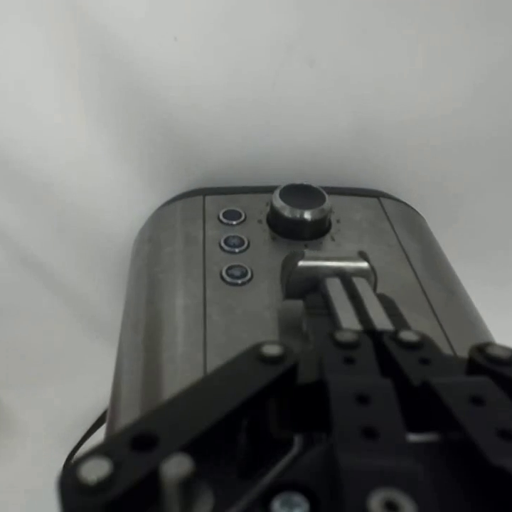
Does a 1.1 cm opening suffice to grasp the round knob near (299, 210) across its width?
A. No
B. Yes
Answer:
A
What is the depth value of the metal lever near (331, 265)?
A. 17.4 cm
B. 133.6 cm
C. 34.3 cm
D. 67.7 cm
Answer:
A
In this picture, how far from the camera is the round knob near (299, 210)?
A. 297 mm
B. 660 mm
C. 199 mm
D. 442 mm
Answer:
C
